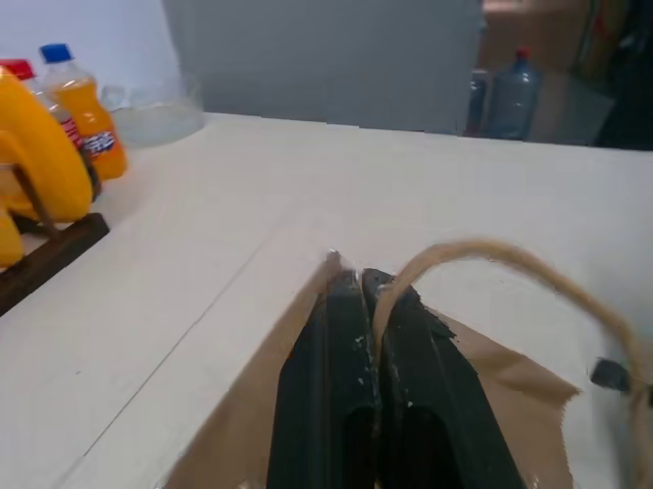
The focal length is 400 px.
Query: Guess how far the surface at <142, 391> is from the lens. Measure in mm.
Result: 257
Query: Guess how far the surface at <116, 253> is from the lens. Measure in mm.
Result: 380
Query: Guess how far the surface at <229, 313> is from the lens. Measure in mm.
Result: 309
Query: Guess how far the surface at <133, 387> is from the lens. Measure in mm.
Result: 261
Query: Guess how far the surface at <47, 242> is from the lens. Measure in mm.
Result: 365
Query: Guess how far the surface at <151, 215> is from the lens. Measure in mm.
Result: 430
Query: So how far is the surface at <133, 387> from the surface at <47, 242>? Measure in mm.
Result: 192
